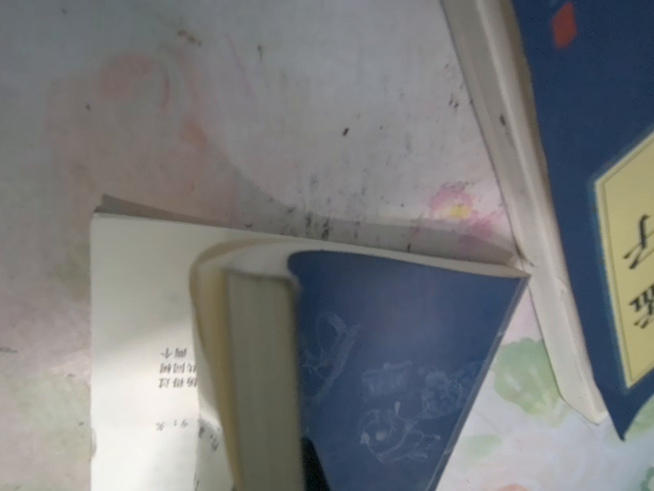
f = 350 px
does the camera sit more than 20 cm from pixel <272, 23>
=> no
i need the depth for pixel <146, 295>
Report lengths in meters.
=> 0.089 m
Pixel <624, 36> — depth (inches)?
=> 3.7 in
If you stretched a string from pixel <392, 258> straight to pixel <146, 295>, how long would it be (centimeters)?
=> 7.2 cm
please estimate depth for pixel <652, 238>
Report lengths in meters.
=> 0.126 m
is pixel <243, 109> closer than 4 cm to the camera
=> no
